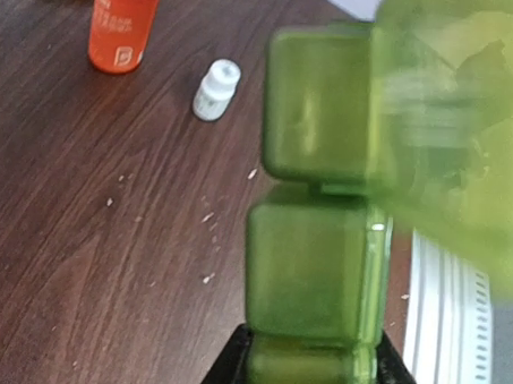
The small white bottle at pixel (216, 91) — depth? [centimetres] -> roughly 31.0 centimetres
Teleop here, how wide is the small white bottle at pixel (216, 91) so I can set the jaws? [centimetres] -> roughly 2.9 centimetres
